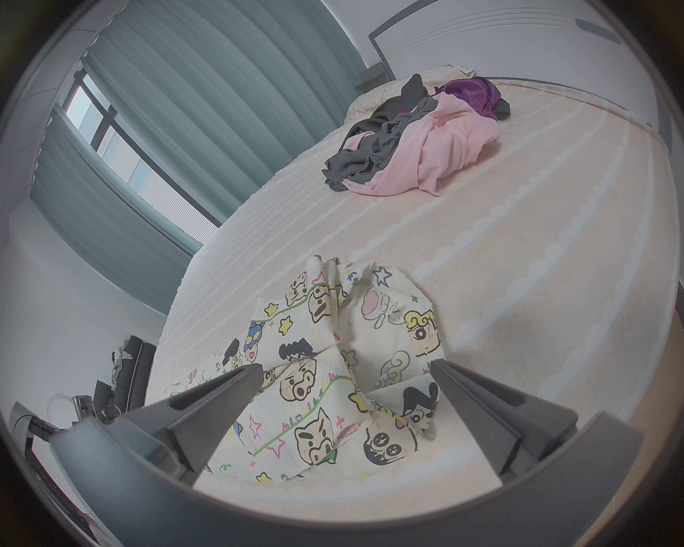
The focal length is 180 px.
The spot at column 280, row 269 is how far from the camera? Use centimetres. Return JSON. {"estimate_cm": 33.0}
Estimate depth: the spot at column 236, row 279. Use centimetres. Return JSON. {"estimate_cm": 43.3}
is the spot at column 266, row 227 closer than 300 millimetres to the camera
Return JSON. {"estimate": false}
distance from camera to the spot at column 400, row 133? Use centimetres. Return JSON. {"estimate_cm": 24.4}
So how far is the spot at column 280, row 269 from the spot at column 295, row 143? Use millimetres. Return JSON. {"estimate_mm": 1354}
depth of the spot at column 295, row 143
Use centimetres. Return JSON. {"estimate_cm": 121.4}
